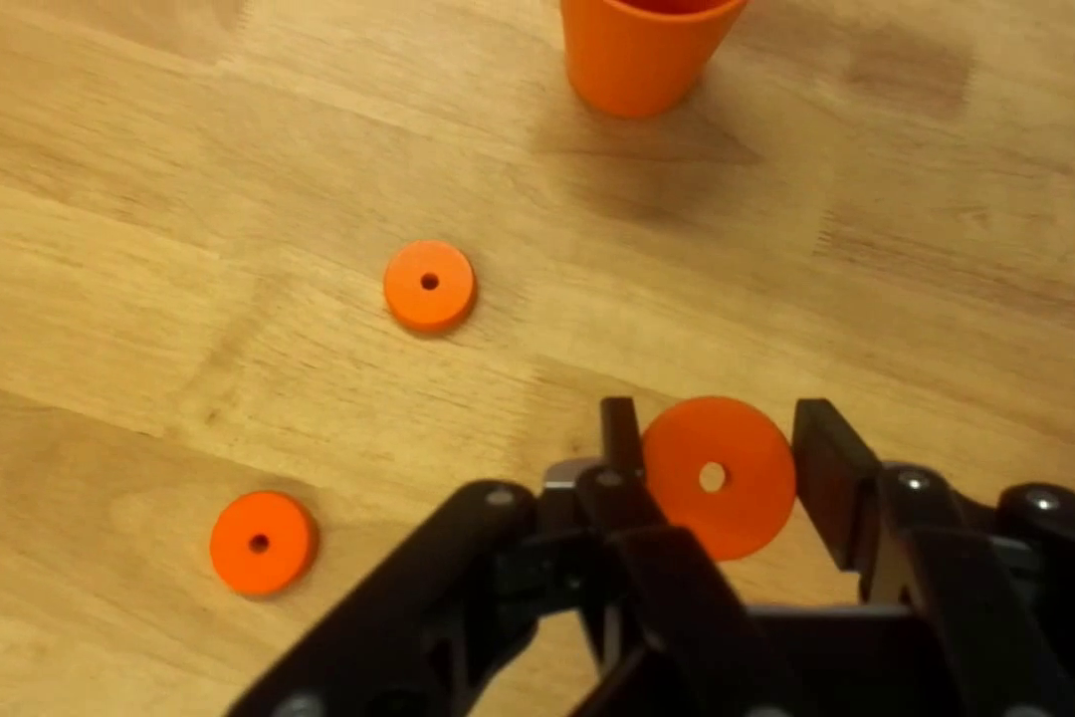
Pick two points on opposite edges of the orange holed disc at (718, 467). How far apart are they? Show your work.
Physical size ~ 3.6 cm
Endpoints: (663, 412), (780, 530)
Apparent size = sqrt((780 - 663)**2 + (530 - 412)**2) = 166 px
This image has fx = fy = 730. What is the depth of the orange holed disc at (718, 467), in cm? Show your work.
Depth = focal length * physical size / apparent size = 730 * 3.6 / 166 = 15.8 cm
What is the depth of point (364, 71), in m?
0.315
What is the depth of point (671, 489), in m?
0.159
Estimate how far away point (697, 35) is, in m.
0.250
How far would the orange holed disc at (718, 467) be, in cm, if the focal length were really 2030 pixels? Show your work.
Depth = focal length * physical size / apparent size = 2030 * 3.6 / 166 = 44.0 cm
